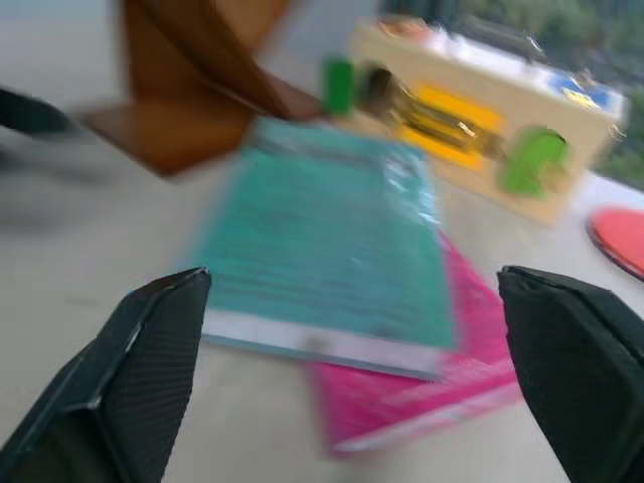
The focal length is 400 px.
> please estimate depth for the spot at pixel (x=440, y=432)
21.8cm
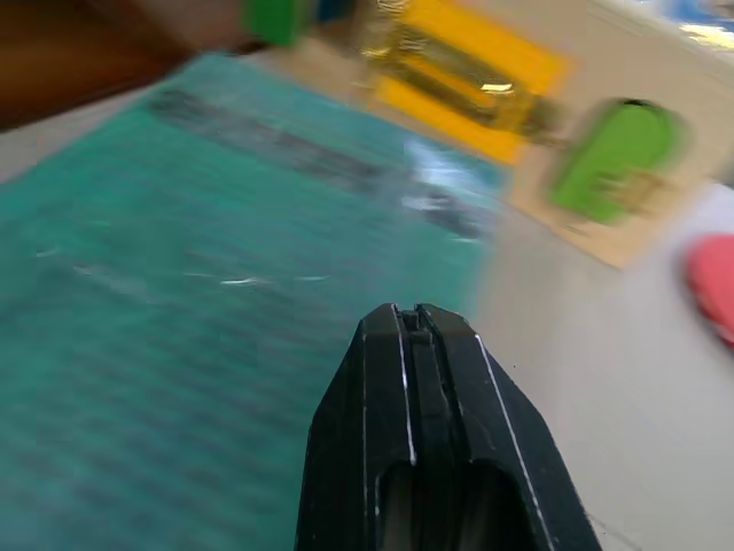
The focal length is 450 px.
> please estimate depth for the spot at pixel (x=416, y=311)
8.8cm
